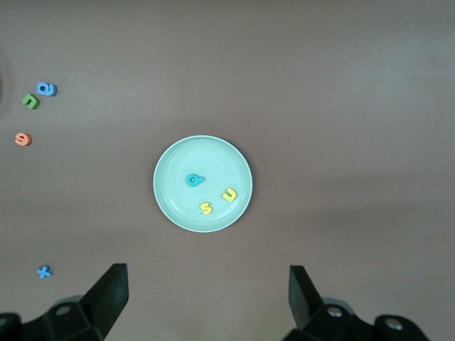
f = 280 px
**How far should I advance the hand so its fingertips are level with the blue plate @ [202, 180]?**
Along where the gripper points, the separation between its tips and the blue plate @ [202, 180] is 0.407 m.

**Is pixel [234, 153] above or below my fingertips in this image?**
Pixel [234, 153] appears above the fingertips in the image.

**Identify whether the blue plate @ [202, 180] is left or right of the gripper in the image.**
To bring the tool in line with the blue plate @ [202, 180], nudge it left.

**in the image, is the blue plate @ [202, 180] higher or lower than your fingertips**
In the image, the blue plate @ [202, 180] appears higher than the fingertips.

